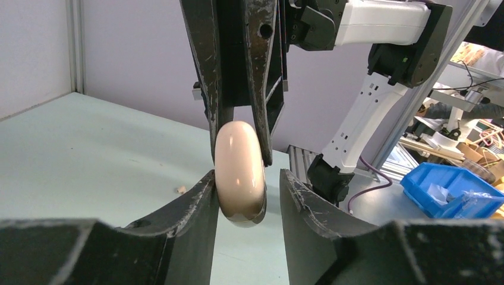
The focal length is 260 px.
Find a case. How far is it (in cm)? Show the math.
Pixel: (239, 172)
Endpoints: (234, 121), (244, 225)
Size in pixels = √((244 - 234)² + (225 - 121)²) = 104 px
True size ≈ 5.1 cm
Depth = focal length × true size / size in pixels = 260 × 5.1 / 104 = 12.8 cm
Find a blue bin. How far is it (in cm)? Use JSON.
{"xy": [452, 190], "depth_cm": 84.9}
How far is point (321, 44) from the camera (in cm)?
28.1
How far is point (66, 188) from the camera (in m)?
0.473
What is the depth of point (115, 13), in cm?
72.4
